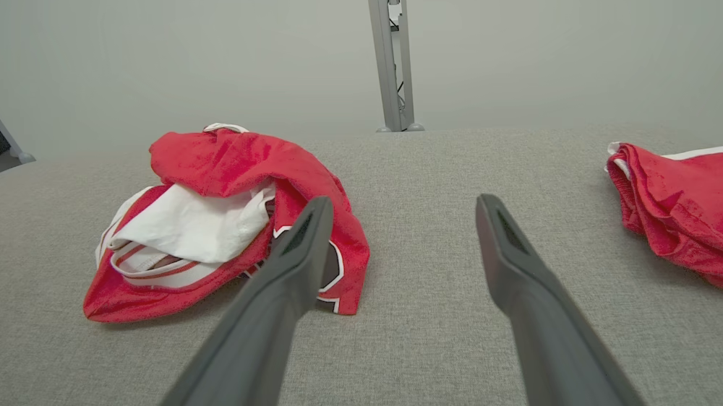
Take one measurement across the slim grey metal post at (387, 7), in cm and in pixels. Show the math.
Physical span ≈ 6.9 cm
Edges: (369, 10), (406, 6)
Span in pixels = √((406 - 369)² + (10 - 6)²) = 37 px
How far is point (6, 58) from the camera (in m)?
0.764
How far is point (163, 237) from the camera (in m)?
0.233
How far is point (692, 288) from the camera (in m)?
0.236
